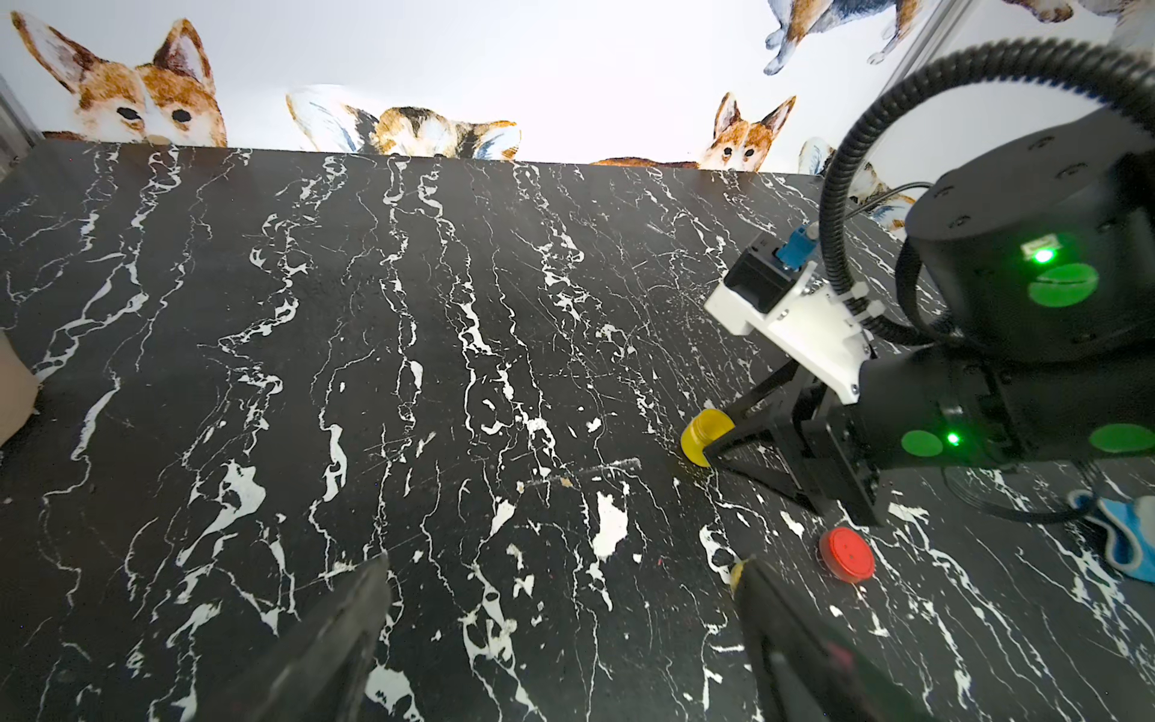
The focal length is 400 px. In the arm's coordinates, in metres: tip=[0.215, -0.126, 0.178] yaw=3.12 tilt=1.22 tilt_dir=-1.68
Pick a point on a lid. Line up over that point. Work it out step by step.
Lid: pixel (852, 555)
Going straight down, the gripper lands at: (498, 676)
Offset right in the picture ≈ 0.242 m
Offset up in the picture ≈ 0.066 m
Picture right, in the arm's axes = (cos(yaw), sin(yaw)) = (cos(3.12), sin(3.12)) = (-1.000, 0.022)
Picture up, in the arm's axes = (-sin(yaw), cos(yaw)) = (-0.022, -1.000)
Move = offset right · picture right + offset up · picture up = 0.242 · (-1.000, 0.022) + 0.066 · (-0.022, -1.000) = (-0.243, -0.061) m
Target = tip + move = (0.215, -0.126) + (-0.243, -0.061) = (-0.028, -0.187) m
Distance to move = √((-0.243)² + (-0.061)²) = 0.251 m
Already lined up (within 0.02 m)? 0.251 ≥ 0.02, so no
